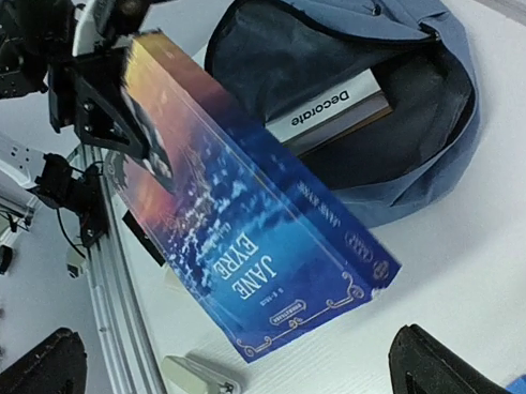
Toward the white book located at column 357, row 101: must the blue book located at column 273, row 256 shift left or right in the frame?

Right.

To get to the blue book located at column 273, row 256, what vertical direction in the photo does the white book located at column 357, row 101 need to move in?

Down.

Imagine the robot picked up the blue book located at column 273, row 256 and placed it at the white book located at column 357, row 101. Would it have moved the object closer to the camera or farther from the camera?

Farther.

